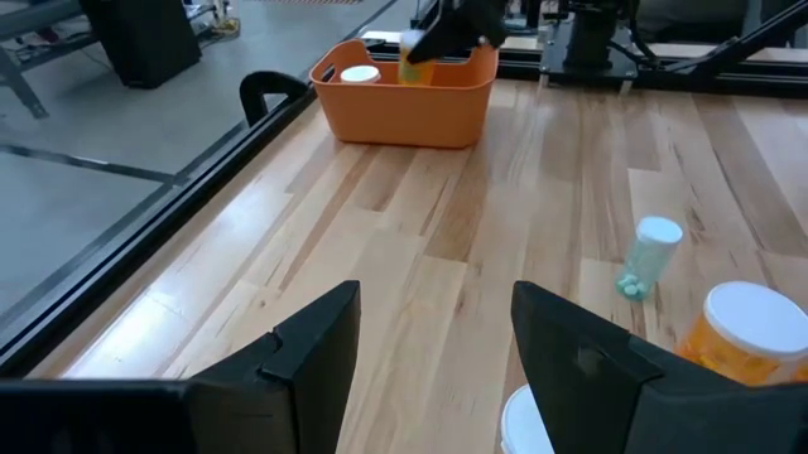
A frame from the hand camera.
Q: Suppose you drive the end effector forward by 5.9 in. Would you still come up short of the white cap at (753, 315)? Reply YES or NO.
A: NO.
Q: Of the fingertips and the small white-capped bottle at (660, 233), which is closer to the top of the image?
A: The small white-capped bottle at (660, 233) is closer to the top edge than the fingertips.
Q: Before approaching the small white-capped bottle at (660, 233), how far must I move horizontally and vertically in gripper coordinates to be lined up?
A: Move the gripper 15.4 cm to the right and 3.6 cm down.
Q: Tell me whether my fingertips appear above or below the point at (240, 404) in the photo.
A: In the photo, the fingertips are above the point at (240, 404).
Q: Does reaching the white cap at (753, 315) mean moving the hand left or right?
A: Right, as far as I can tell.
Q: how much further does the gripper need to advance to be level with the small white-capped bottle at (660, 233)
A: It's 15.1 cm.
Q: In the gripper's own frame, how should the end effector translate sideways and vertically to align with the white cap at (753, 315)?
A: The in-plane displacement from the gripper axis to the white cap at (753, 315) amounts to 16.9 cm to the right and 5.8 cm down.
